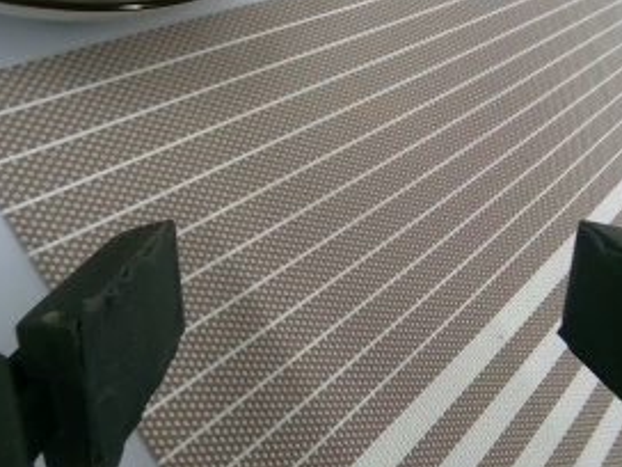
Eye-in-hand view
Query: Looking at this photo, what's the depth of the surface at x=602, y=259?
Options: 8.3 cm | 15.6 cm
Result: 8.3 cm
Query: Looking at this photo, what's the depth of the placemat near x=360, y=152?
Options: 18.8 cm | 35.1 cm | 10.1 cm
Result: 18.8 cm
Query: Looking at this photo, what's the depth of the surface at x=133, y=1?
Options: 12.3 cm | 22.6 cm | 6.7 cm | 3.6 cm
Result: 12.3 cm
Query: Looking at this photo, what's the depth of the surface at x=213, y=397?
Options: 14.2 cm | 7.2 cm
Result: 14.2 cm
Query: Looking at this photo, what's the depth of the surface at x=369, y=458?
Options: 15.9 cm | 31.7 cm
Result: 15.9 cm
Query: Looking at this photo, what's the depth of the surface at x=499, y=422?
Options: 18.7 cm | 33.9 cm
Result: 18.7 cm
